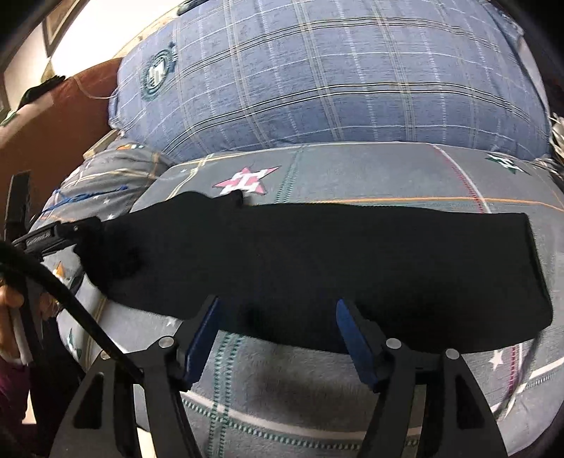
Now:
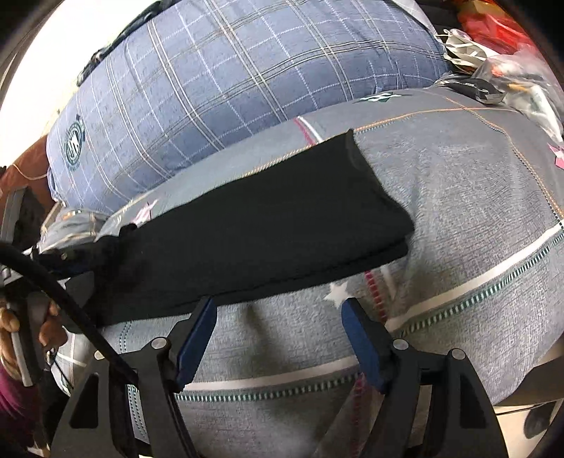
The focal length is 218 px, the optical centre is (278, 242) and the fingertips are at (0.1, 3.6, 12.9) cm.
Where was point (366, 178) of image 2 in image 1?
[535, 269]
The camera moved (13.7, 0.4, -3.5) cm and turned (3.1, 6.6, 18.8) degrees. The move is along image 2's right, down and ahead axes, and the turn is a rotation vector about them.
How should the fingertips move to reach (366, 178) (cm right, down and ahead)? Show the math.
Same point in image 1: (535, 269)
Lens distortion: too large to triangulate
Depth by eye ≈ 12.8 cm
Right of the camera ≈ 5.6 cm
Down from the camera ≈ -4.2 cm
Offset = (right, down, depth) − fingertips = (5.6, -4.2, 12.8) − (0.1, 3.6, 12.9) = (5.5, -7.8, -0.1) cm
Would closing now pinch that exact spot? no
